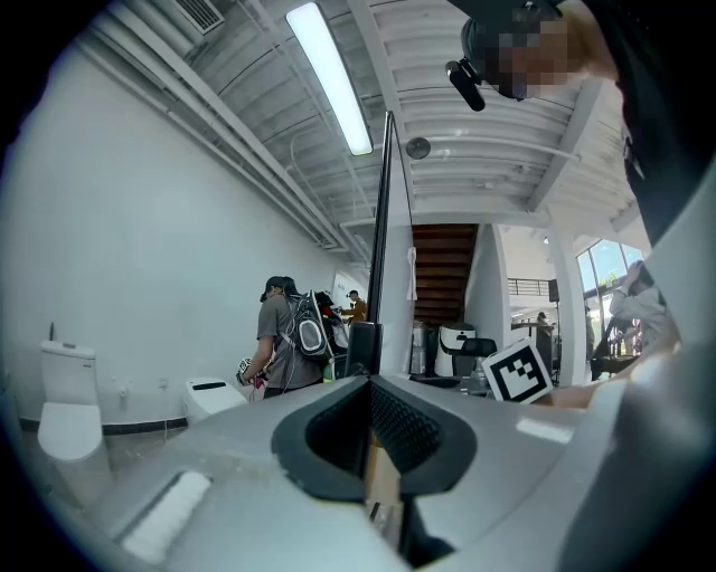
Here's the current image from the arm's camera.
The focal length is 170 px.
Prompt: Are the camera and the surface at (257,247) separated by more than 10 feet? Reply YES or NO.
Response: NO

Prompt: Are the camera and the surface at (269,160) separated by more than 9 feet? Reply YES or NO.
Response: NO

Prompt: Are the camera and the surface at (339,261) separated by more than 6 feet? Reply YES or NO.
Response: YES

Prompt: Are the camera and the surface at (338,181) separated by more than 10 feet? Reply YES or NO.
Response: NO

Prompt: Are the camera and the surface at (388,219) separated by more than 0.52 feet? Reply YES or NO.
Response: YES

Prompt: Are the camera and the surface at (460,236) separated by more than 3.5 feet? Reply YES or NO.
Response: YES

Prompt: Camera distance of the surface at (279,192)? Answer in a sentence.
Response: The depth is 6.4 feet.

